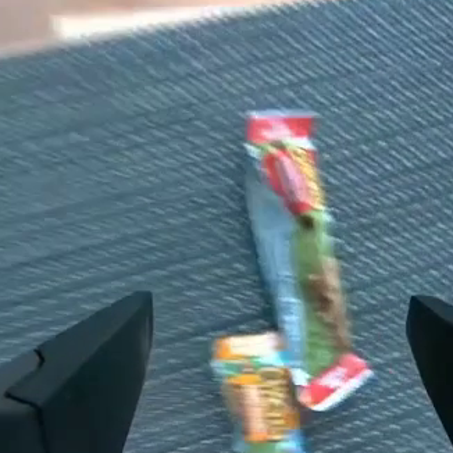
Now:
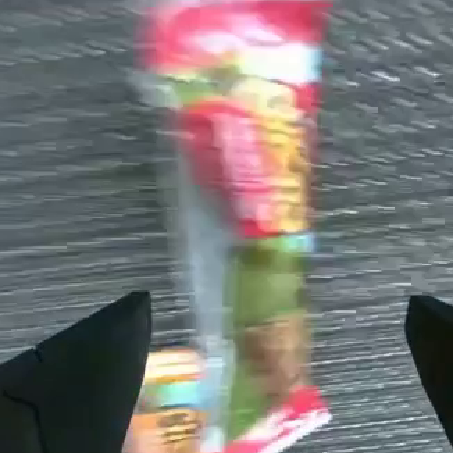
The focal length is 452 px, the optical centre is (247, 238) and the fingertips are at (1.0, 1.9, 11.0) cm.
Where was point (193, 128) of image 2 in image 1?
[266, 166]
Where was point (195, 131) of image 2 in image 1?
[266, 167]
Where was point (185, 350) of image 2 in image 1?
[268, 332]
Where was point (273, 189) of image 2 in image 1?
[307, 188]
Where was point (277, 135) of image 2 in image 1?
[304, 166]
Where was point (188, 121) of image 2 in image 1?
[264, 163]
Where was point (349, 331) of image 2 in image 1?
[380, 303]
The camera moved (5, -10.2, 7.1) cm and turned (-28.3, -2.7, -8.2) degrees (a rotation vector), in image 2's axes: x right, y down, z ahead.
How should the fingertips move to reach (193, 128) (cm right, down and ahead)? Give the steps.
Same point in image 1: (266, 166)
Lens distortion: small
With the camera's turn undone = (266, 166) rotated by (28.3, 2.7, 8.2) degrees = (326, -100)
Parallax in y = -100 − 128 = -228 px
Pixels from centre = -100 − 238 = -338 px
Depth = (focal length × move down − pixels from centre × move ahead) / parallax = (452 × (-10.2) − (-338) × 7.1) / (-228) = (-4610.4 − (-2399.8)) / (-228) = -2210.6 / (-228) = 9.7 cm
Right of the camera = (x − centre x) × depth / focal length = (193 − 247) × 9.7 / 452 = -1.2 cm
Down from the camera = (y − centre y) × depth / focal length = (128 − 238) × 9.7 / 452 = -2.4 cm
From the fingertips = (right, down, depth) − fingertips = (-1.2, -2.4, 9.7) − (1.0, 1.9, 11.0) = (-2.2, -4.3, -1.3) cm
Between the fingers? no
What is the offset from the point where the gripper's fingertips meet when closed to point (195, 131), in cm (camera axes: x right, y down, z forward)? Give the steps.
Same point in image 1: (266, 167)
Lens distortion: small
With the camera's turn undone = (266, 167) rotated by (28.3, 2.7, 8.2) degrees = (326, -99)
Parallax in y = -99 − 131 = -230 px
Pixels from centre = -99 − 238 = -337 px
Depth = (focal length × move down − pixels from centre × move ahead) / parallax = (452 × (-10.2) − (-337) × 7.1) / (-230) = (-4610.4 − (-2392.7)) / (-230) = -2217.7 / (-230) = 9.6 cm
Right of the camera = (x − centre x) × depth / focal length = (195 − 247) × 9.6 / 452 = -1.1 cm
Down from the camera = (y − centre y) × depth / focal length = (131 − 238) × 9.6 / 452 = -2.3 cm
From the fingertips = (right, down, depth) − fingertips = (-1.1, -2.3, 9.6) − (1.0, 1.9, 11.0) = (-2.1, -4.2, -1.4) cm
Between the fingers? no
